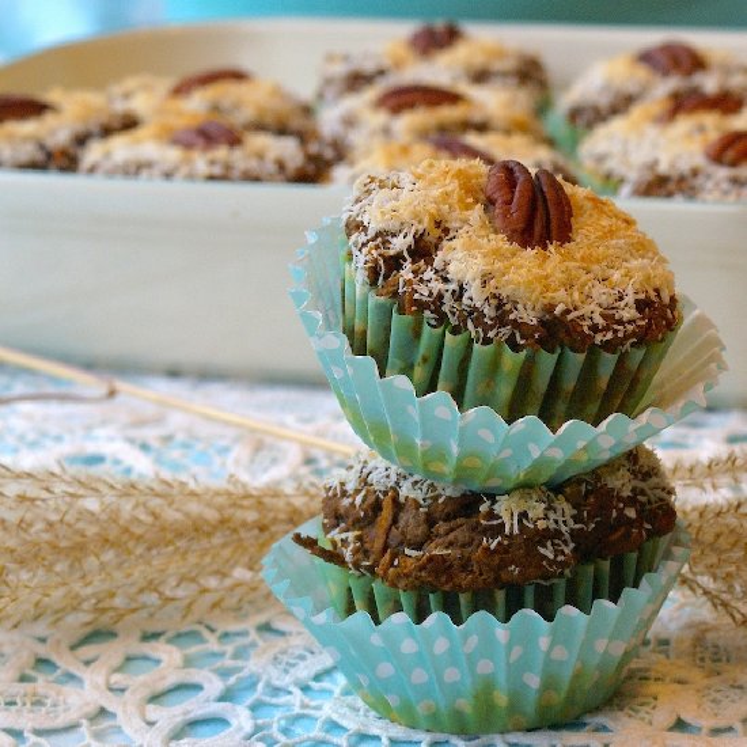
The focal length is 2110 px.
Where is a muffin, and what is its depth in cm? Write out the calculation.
Position in the image: (489, 620)
Endpoints: (285, 603), (672, 579)
Span in pixels = sqrt((672 - 285)**2 + (603 - 579)**2) = 388 px
Real span ~ 7.7 cm
Depth = focal length * real span / span in pixels = 2110 * 7.7 / 388 = 41.9 cm
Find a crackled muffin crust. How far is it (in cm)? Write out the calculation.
Position in the image: (488, 523)
Endpoints: (295, 537), (675, 512)
Span in pixels = sqrt((675 - 295)**2 + (537 - 512)**2) = 381 px
Real span ~ 7.6 cm
Depth = focal length * real span / span in pixels = 2110 * 7.6 / 381 = 42.1 cm
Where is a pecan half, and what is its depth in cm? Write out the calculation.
Position in the image: (529, 205)
Endpoints: (490, 169), (567, 241)
Span in pixels = sqrt((567 - 490)**2 + (241 - 169)**2) = 105 px
Real span ~ 2.1 cm
Depth = focal length * real span / span in pixels = 2110 * 2.1 / 105 = 42.2 cm
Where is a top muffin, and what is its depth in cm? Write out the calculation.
Position in the image: (511, 256)
Endpoints: (345, 212), (677, 302)
Span in pixels = sqrt((677 - 345)**2 + (302 - 212)**2) = 344 px
Real span ~ 6.8 cm
Depth = focal length * real span / span in pixels = 2110 * 6.8 / 344 = 41.7 cm
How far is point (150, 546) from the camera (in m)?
0.465
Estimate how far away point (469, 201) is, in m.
0.424
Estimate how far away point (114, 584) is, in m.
0.469
